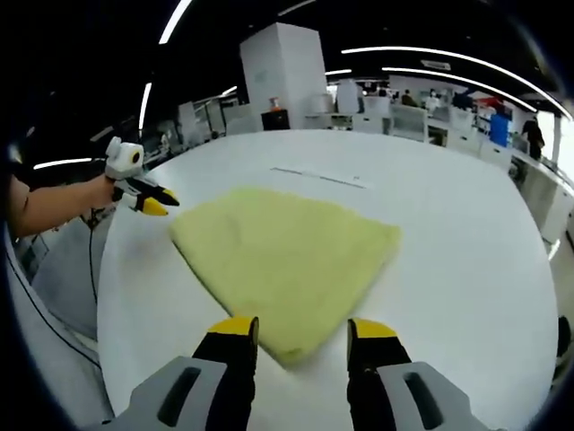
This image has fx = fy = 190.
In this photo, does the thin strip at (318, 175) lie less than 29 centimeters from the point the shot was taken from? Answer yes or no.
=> No
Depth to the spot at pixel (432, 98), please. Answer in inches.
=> About 122.8 inches
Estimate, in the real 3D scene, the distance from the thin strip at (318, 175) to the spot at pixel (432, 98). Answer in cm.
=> About 555.0 centimeters
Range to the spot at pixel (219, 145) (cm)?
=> About 117.1 centimeters
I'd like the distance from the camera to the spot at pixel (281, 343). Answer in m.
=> About 0.140 meters
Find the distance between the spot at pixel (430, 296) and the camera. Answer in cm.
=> About 15.1 centimeters
